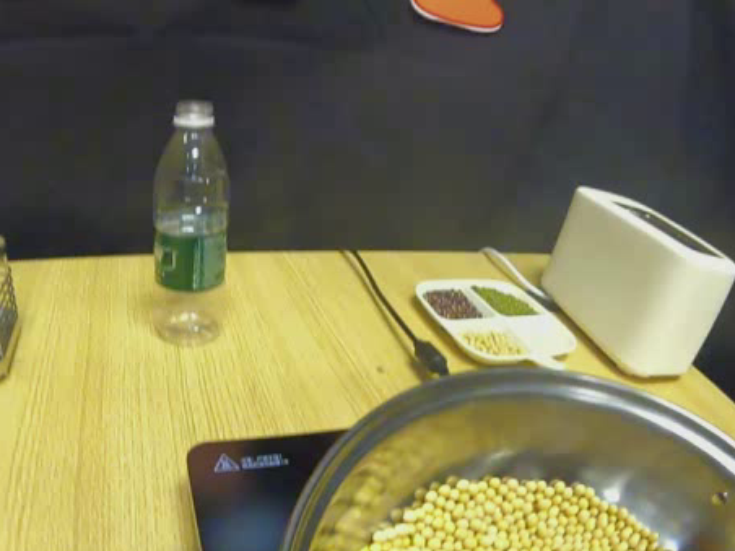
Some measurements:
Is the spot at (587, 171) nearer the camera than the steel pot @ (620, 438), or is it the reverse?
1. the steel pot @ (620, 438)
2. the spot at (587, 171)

1.

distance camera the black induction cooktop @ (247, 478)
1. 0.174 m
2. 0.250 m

2.

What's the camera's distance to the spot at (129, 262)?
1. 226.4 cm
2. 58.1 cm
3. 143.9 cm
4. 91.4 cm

2.

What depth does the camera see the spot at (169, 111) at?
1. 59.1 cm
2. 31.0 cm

1.

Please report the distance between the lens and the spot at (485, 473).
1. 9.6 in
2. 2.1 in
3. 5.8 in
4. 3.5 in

1.

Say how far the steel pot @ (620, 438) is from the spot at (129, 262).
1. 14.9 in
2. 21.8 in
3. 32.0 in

2.

